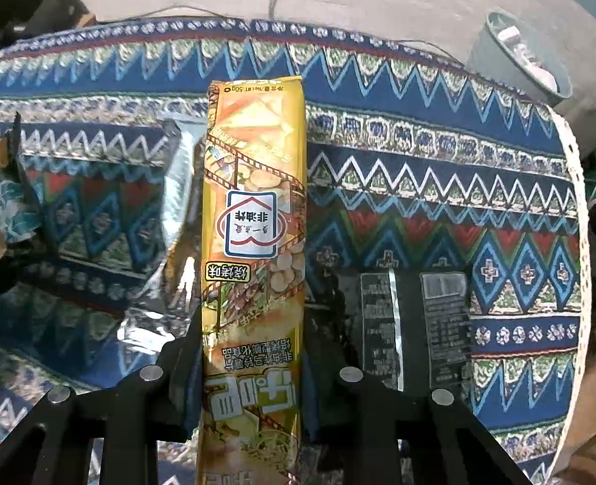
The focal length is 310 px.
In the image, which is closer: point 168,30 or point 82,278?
point 82,278

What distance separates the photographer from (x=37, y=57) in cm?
17.8

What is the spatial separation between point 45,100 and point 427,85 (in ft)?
1.015

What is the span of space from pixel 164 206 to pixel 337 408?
13.0 centimetres

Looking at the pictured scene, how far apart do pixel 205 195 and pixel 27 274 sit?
0.539 feet

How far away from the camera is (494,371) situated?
156mm

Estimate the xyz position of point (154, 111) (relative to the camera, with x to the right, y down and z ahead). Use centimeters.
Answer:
(-9.8, -9.3, 18.7)

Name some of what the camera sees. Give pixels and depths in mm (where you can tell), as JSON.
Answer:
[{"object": "long golden snack pack", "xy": [255, 235], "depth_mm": 100}, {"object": "grey bin", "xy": [520, 54]}, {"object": "black packet", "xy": [415, 321], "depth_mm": 146}]

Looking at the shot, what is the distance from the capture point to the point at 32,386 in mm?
127

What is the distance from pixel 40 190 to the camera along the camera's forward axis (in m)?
0.166

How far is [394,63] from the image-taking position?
0.192 metres

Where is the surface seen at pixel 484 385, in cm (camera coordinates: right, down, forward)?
(12.1, 8.8, 15.4)

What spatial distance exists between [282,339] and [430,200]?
0.467 ft

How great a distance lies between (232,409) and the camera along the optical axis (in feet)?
0.284

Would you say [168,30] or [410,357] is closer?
[410,357]

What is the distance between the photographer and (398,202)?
18.6 cm

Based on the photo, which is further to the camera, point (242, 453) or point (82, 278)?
point (82, 278)

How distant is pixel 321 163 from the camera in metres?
0.189
